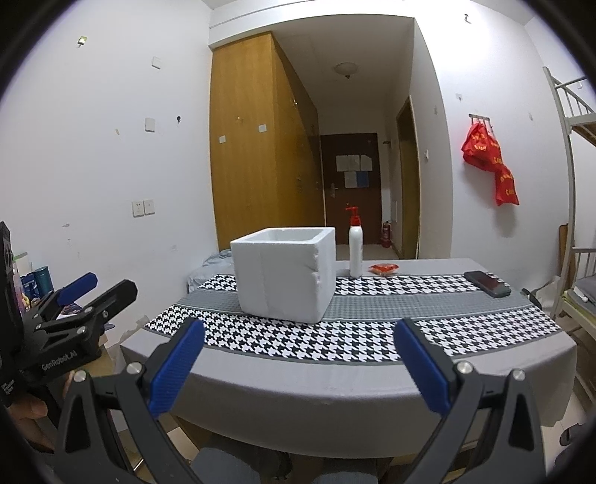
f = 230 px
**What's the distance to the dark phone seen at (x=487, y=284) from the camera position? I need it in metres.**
0.457

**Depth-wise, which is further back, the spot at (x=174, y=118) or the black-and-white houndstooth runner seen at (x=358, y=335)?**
spot at (x=174, y=118)

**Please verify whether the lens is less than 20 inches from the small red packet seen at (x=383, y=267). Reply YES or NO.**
NO

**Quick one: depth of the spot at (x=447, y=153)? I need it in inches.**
49.4

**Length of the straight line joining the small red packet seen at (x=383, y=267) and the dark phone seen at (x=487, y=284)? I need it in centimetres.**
32.1

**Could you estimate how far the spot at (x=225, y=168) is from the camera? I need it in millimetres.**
1711

